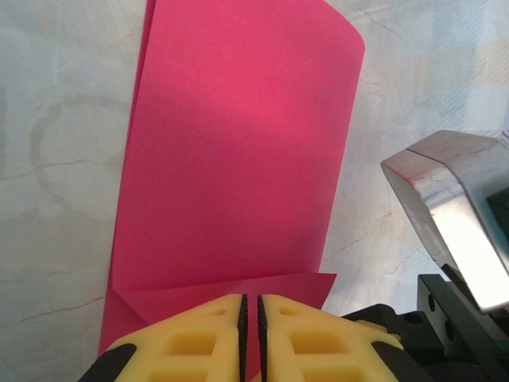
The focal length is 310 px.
The paper at pixel (242, 103): how far above or below the gripper axis, as the wrist camera sees it? Report lengths in millimeters. A rough figure will do. Don't use digits.

up fifty-three millimetres

Along the approach direction, how far is the paper at pixel (242, 103) past the fingertips? Report lengths in millimeters. A rough figure will do. Don't use digits.

thirty-eight millimetres

